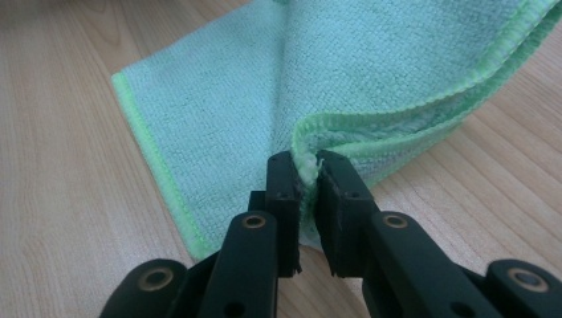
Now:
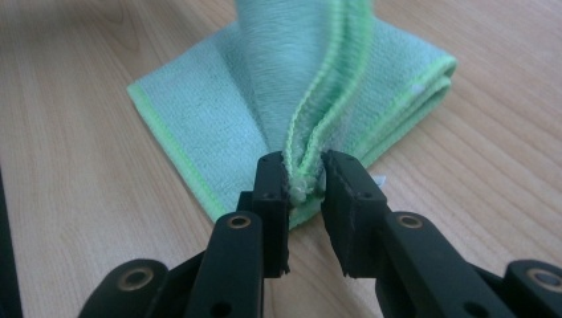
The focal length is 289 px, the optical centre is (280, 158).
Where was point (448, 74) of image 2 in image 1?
moved
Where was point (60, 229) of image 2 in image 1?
[22, 243]
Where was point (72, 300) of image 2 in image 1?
out of view
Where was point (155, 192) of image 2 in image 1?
[127, 205]
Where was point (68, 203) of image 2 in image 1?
[33, 213]
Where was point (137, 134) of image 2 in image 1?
[111, 138]
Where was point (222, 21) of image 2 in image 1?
[210, 14]
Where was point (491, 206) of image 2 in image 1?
[494, 237]
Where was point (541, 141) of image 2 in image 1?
[555, 164]
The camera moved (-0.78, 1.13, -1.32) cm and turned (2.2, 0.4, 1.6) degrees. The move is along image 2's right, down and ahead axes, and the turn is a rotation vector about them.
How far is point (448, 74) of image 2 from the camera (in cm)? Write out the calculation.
Same point in image 1: it moved, so can't triangulate
Depth by eye: about 13.1 cm
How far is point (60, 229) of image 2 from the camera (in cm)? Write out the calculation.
Same point in image 1: (22, 243)
Lens distortion: small
Without the rotation = (22, 243) rotated by (-2.2, -0.4, -1.6) degrees = (18, 263)
Shift in x = 18 - 60 = -42 px
Pixels from centre = 18 - 280 = -262 px
Depth = (focal length * move right - pixels from centre * move ahead) / shift = (289 * (-0.78) - (-262) * (-1.32)) / (-42) = (-225.42 - 345.84) / (-42) = -571.26 / (-42) = 13.6 cm
